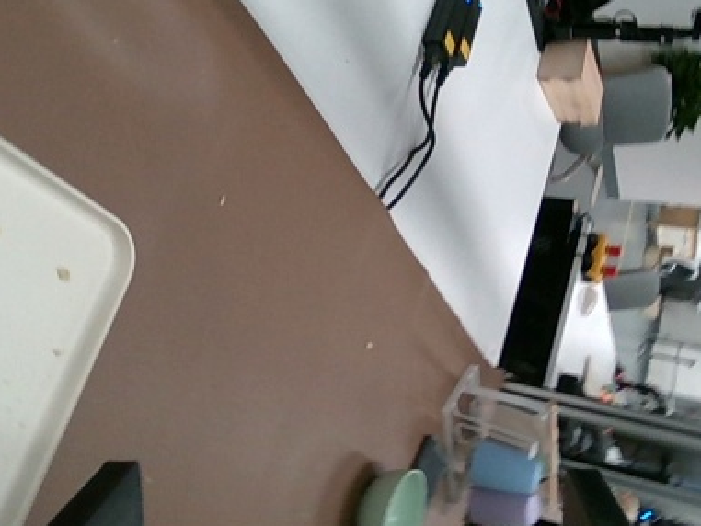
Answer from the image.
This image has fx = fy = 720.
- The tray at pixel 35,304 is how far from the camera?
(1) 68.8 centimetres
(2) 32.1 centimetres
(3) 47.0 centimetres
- 3
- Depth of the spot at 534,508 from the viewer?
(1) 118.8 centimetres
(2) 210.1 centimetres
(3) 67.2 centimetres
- 1
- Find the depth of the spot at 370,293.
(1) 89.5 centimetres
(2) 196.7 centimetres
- 1
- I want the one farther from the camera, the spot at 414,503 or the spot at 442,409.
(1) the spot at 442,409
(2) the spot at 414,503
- 1
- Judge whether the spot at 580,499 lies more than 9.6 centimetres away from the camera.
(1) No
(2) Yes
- 2
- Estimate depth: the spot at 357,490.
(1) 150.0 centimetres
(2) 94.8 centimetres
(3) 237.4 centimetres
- 2
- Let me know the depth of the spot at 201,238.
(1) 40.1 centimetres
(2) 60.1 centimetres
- 2
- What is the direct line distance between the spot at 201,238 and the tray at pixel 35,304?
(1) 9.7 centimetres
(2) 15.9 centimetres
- 2
